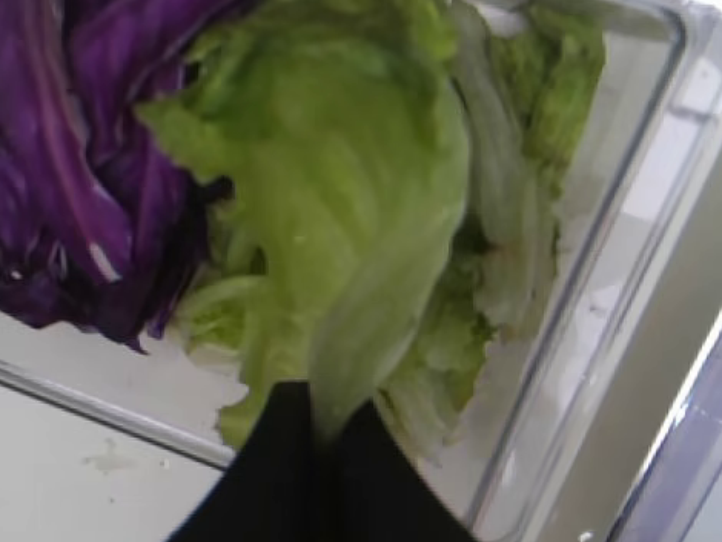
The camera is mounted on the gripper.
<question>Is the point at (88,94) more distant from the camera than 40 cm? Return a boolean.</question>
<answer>false</answer>
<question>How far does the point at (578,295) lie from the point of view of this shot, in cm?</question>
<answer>The point at (578,295) sits 16.8 cm from the camera.</answer>
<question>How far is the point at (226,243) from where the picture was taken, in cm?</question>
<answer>The point at (226,243) is at a depth of 19.2 cm.</answer>
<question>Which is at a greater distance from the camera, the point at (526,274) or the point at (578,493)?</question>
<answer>Comparing how far the point at (526,274) and the point at (578,493) are from the camera, the farther is the point at (578,493).</answer>
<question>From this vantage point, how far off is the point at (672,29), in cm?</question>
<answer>The distance between the lens and the point at (672,29) is 14.8 cm.</answer>
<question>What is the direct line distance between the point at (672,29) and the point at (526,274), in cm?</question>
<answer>The point at (526,274) lies at a distance from the point at (672,29) of about 5.6 cm.</answer>
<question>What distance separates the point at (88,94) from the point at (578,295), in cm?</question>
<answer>Measured in 3D, the distance from the point at (88,94) to the point at (578,295) is 12.5 cm.</answer>
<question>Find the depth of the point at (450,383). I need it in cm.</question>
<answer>Looking through the camera, the point at (450,383) is about 19.9 cm away.</answer>
